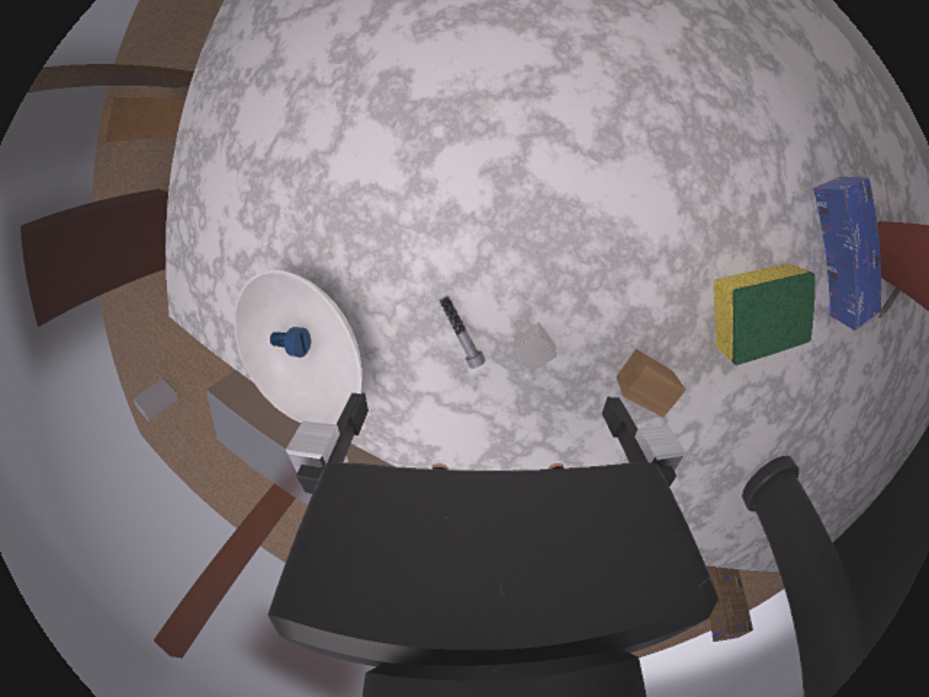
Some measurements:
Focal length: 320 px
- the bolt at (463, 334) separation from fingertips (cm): 12.1
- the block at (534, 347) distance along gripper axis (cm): 9.5
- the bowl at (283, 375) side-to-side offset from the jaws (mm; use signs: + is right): -220
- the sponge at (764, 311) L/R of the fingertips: right
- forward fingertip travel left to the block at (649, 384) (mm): 68
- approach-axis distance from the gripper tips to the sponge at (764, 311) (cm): 4.8
